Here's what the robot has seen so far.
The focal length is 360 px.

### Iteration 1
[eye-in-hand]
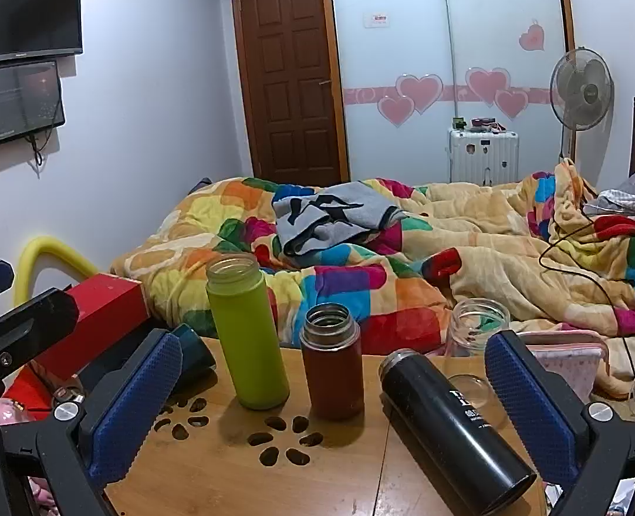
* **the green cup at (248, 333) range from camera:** 36cm
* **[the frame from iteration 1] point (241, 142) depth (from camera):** 302cm

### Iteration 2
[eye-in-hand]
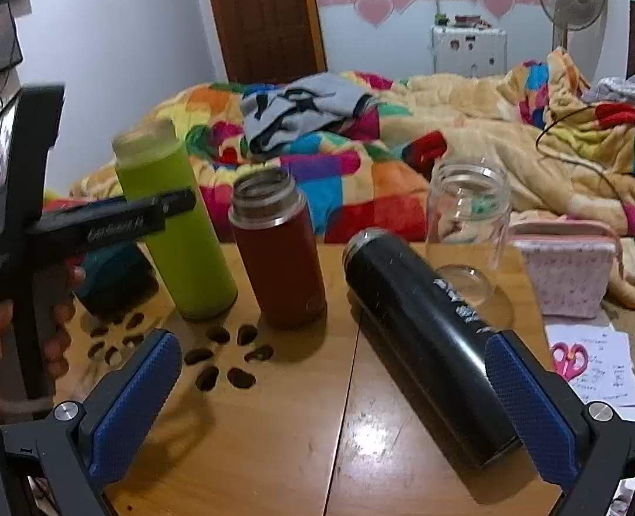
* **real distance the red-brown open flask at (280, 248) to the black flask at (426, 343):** 12cm
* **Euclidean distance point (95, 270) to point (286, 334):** 21cm

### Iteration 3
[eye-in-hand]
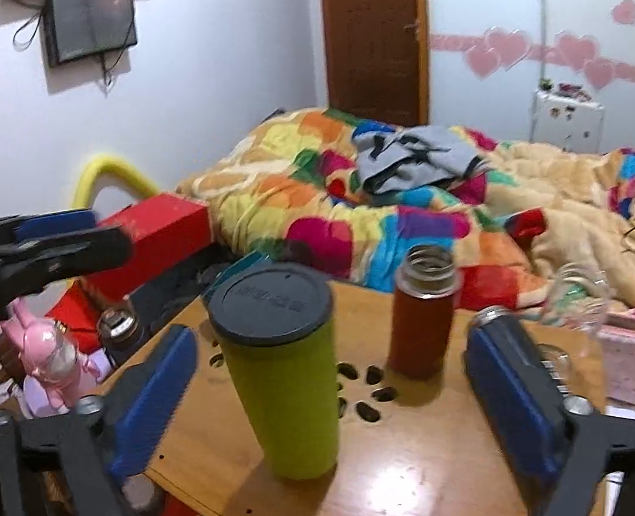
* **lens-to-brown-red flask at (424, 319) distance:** 30cm

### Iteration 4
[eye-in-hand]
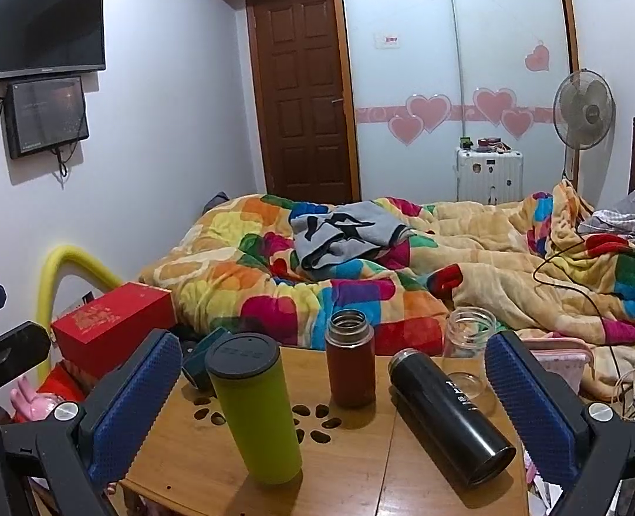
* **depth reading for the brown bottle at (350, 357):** 42cm
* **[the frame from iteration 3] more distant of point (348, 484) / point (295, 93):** point (295, 93)
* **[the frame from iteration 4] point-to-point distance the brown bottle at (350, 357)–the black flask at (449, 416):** 14cm
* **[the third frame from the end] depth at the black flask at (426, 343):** 22cm
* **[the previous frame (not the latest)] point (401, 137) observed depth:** 95cm
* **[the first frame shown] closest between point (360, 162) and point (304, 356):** point (304, 356)
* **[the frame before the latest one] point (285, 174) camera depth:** 84cm
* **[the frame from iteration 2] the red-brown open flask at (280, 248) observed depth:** 26cm
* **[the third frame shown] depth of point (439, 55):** 185cm
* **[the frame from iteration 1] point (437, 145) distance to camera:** 211cm
